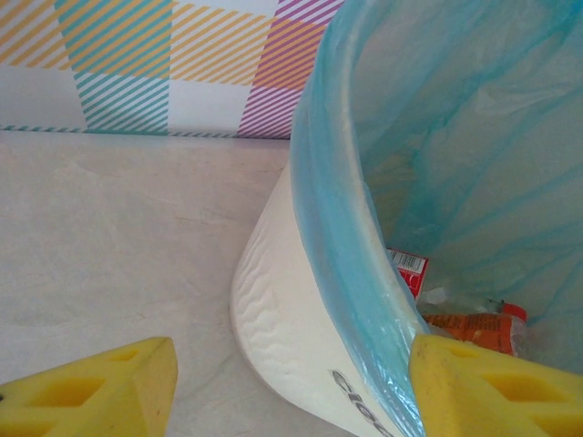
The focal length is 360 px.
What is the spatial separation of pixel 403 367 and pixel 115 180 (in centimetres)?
37.1

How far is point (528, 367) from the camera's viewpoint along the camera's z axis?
70 millimetres

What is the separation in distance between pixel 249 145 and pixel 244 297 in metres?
0.241

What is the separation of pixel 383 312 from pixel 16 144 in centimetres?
42.3

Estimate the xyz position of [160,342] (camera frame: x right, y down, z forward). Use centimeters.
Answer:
(-3.0, 2.9, 8.5)

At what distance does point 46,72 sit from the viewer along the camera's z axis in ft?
1.083

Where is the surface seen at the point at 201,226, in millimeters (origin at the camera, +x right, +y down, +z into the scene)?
(-95, 7, 397)

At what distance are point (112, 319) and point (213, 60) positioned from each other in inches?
10.55

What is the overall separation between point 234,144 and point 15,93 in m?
0.228

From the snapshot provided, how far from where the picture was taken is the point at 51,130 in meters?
0.400

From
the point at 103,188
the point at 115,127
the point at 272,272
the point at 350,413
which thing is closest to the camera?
the point at 350,413

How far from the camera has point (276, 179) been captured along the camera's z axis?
45.0cm

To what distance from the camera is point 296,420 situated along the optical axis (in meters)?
0.353

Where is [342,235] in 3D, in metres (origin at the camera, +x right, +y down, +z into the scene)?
(0.016, 0.005, 0.106)

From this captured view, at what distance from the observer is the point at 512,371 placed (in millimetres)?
70

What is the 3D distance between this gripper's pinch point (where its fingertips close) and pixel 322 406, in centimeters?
14.6

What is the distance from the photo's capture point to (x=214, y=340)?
35.7 centimetres

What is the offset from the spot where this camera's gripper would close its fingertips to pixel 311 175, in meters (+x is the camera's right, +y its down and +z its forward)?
(0.006, -0.049, 0.023)

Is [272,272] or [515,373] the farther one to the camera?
[272,272]

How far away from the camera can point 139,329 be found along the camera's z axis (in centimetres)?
33.9

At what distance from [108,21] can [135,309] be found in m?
0.257

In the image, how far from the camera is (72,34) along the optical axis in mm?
299

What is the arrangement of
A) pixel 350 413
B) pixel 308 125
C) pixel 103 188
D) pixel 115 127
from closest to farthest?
pixel 308 125
pixel 350 413
pixel 103 188
pixel 115 127

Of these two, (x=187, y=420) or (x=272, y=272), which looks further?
(x=187, y=420)

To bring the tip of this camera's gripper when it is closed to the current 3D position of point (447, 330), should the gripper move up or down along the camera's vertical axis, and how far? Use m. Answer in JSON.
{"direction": "down", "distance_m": 0.051}

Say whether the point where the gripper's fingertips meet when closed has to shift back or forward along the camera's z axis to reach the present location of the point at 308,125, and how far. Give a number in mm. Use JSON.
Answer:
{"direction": "forward", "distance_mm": 28}

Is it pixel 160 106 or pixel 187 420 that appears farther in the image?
pixel 160 106
